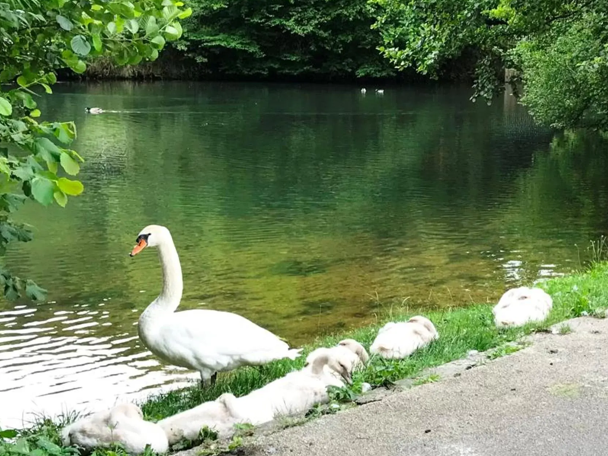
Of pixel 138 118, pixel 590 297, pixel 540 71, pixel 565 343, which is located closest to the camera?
pixel 565 343

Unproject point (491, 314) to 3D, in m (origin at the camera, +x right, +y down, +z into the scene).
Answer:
(1.98, 0.91, 9.13)

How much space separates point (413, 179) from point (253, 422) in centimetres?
1837

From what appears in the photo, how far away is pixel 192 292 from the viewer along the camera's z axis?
12627mm

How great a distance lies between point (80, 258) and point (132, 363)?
516cm

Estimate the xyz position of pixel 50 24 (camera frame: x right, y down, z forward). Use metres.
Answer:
(-1.42, -1.14, 4.82)

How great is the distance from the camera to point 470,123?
38.7m

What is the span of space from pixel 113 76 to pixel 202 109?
72.0ft

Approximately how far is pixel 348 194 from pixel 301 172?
11.7 feet

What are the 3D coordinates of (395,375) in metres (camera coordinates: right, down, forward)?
(0.68, 1.09, 6.49)

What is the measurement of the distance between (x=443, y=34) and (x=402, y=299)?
7.53 metres

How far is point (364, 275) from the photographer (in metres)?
13.8

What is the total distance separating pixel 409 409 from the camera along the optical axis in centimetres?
580

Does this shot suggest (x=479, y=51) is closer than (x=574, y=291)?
No

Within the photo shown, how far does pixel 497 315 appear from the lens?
27.3ft

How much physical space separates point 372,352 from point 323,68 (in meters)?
58.7

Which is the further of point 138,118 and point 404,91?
point 404,91

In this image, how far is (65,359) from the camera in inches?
394

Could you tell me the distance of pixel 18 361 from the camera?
9921mm

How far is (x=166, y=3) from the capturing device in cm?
477

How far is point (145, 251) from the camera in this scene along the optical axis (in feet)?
49.9

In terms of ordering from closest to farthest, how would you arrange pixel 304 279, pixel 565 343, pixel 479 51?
1. pixel 565 343
2. pixel 304 279
3. pixel 479 51

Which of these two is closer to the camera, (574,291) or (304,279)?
(574,291)
